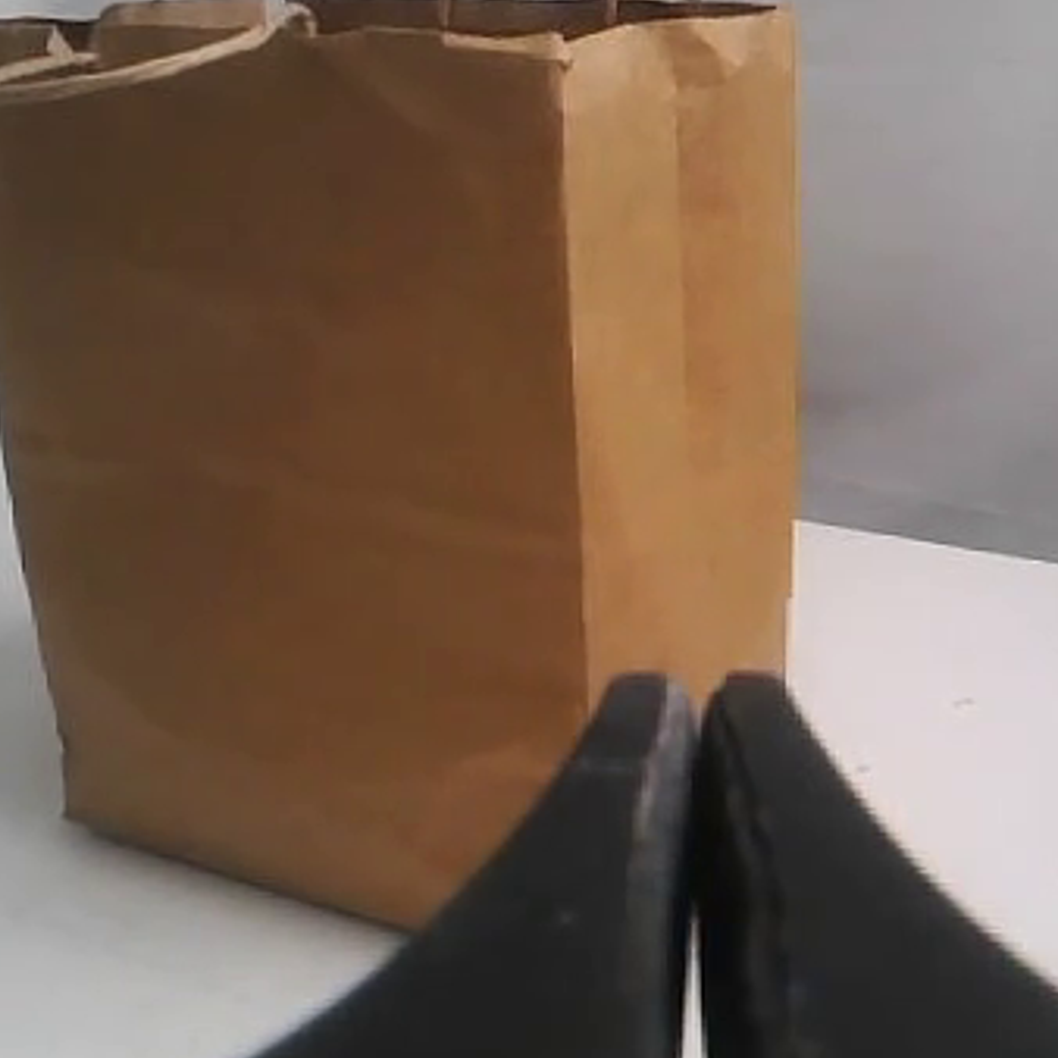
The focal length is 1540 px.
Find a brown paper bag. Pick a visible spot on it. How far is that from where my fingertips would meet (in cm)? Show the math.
Where the fingertips would meet: pixel (692, 868), depth ≈ 12.0 cm
Brown paper bag: pixel (386, 302), depth ≈ 37.5 cm
Ahead = object depth - fingertip depth = 37.5 - 12.0 = 25.5 cm
Right of the fingertips ≈ -7.1 cm
Down from the fingertips ≈ -6.6 cm
Total distance = sqrt(ahead^2 + right^2 + down^2) = sqrt(25.5^2 + (-7.1)^2 + (-6.6)^2) = 27.3 cm
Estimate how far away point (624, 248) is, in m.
0.376
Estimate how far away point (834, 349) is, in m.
0.843
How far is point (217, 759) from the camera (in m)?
0.483
